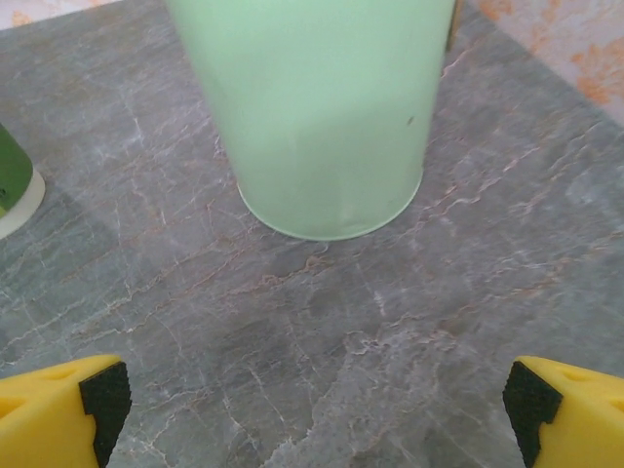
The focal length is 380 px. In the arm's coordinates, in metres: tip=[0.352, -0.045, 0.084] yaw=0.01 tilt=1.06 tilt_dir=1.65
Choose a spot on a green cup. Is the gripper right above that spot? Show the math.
Green cup: pixel (12, 186)
Where the gripper would land: (336, 417)
Gap right in the picture ≈ -0.170 m
Gap up in the picture ≈ 0.111 m
Picture right, in the arm's axes = (cos(yaw), sin(yaw)) = (cos(0.01), sin(0.01)) = (1.000, 0.010)
Picture up, in the arm's axes = (-sin(yaw), cos(yaw)) = (-0.010, 1.000)
Move = gap right · picture right + gap up · picture up = -0.170 · (1.000, 0.010) + 0.111 · (-0.010, 1.000) = (-0.171, 0.109) m
Goal = tip + move = (0.352, -0.045) + (-0.171, 0.109) = (0.181, 0.064) m
Length of the move = √((-0.171)² + 0.109²) = 0.203 m
Lined up (within 0.02 m)? 0.203 ≥ 0.02, so no
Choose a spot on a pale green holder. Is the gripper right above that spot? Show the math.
Pale green holder: pixel (327, 108)
Where the gripper would land: (336, 417)
Gap right in the picture ≈ 0.005 m (measured in the arm's xy plane; from this camera angle, the point appears left of the landing spot)
Gap up in the picture ≈ 0.082 m
Picture right, in the arm's axes = (cos(yaw), sin(yaw)) = (cos(0.01), sin(0.01)) = (1.000, 0.010)
Picture up, in the arm's axes = (-sin(yaw), cos(yaw)) = (-0.010, 1.000)
Move = gap right · picture right + gap up · picture up = 0.005 · (1.000, 0.010) + 0.082 · (-0.010, 1.000) = (0.004, 0.082) m
Goal = tip + move = (0.352, -0.045) + (0.004, 0.082) = (0.356, 0.037) m
Length of the move = √(0.004² + 0.082²) = 0.082 m
Lined up (within 0.02 m)? 0.082 ≥ 0.02, so no
